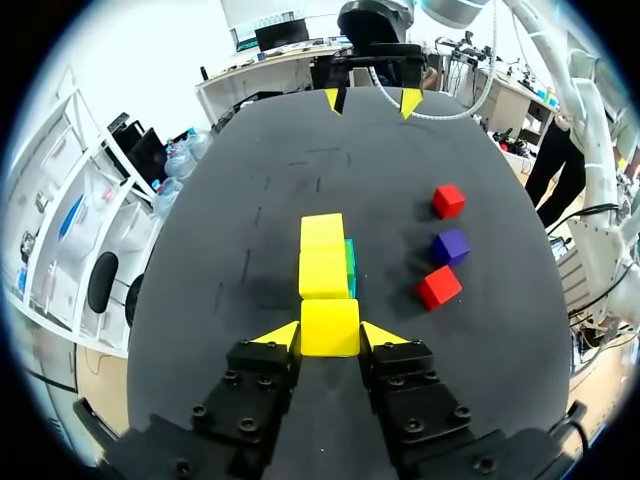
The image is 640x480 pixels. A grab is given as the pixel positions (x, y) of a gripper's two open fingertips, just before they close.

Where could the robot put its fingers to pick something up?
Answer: [[426, 266], [445, 318]]

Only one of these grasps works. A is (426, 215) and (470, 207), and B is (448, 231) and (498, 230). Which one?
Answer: A

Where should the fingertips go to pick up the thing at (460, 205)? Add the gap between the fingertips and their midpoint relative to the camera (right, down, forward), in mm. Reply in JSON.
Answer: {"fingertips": [[418, 206], [471, 206]], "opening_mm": 84, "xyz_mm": [156, -51, 247]}

